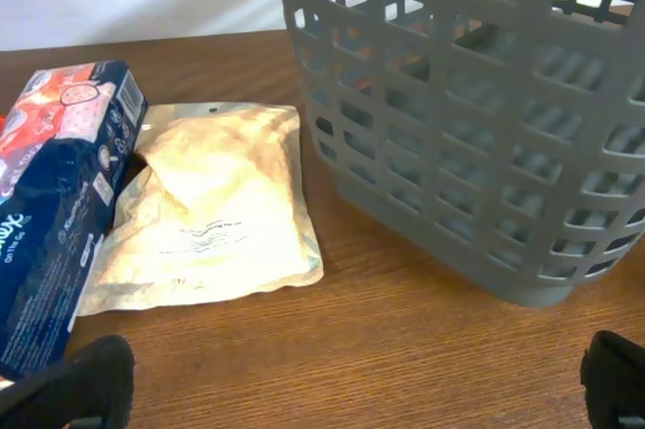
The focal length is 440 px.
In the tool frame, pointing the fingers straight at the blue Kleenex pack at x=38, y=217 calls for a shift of 19 cm left and 4 cm down.
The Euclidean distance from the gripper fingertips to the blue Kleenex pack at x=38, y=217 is 24 cm.
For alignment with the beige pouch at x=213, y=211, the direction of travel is left.
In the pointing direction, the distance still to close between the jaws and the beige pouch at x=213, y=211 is 20 cm.
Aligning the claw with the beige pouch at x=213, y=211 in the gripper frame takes 11 cm left and 7 cm down.
